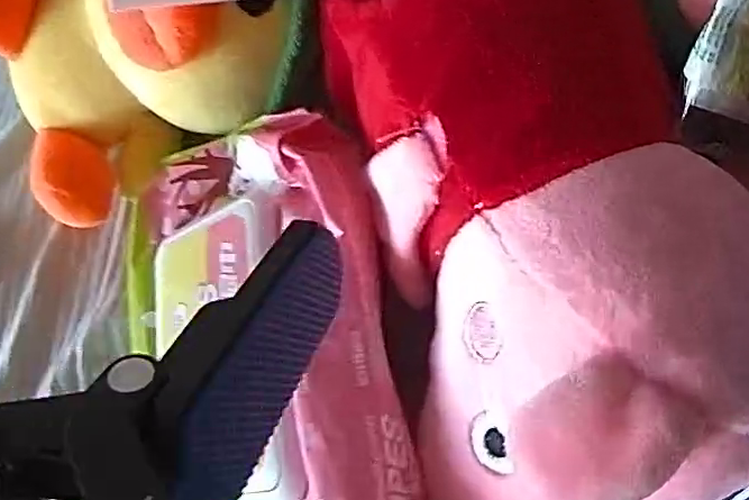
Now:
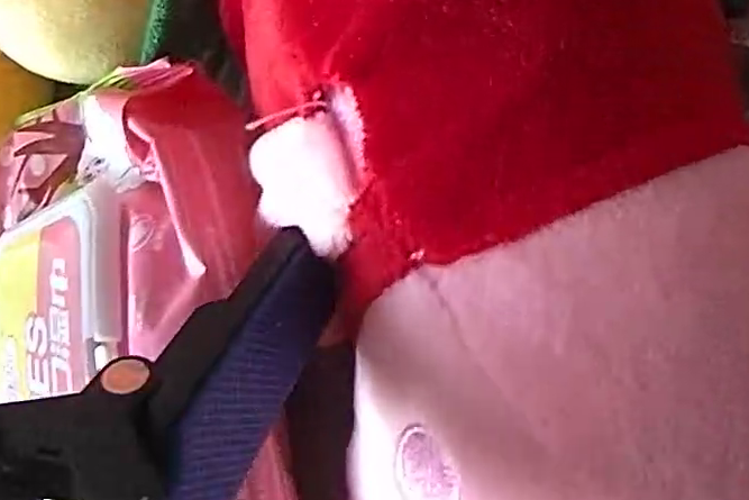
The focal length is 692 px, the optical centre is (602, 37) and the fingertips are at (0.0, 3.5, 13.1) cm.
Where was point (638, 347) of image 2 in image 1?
[594, 239]
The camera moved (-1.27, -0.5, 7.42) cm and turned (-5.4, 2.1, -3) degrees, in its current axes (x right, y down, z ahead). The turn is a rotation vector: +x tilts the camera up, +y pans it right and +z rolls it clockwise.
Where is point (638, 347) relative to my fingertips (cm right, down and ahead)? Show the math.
Match in image 1: (594, 239)
Lens distortion: large, but it has little effect on this depth
With the camera's turn undone = (594, 239) rotated by (5.4, -2.1, 3) degrees = (560, 169)
Shift in y = 169 - 347 = -178 px
Pixels from centre = 169 - 37 = 132 px
Depth = (focal length * move down - pixels from centre * move ahead) / shift = (692 * (-0.5) - 132 * 7.42) / (-178) = (-346 - 979.44) / (-178) = -1325.44 / (-178) = 7.4 cm
Right of the camera: about 0.4 cm
Down from the camera: about 3.6 cm
From the fingertips = (right, down, depth) - fingertips = (0.4, 3.6, 7.4) - (0.0, 3.5, 13.1) = (0.4, 0.1, -5.7) cm
Between the fingers? no
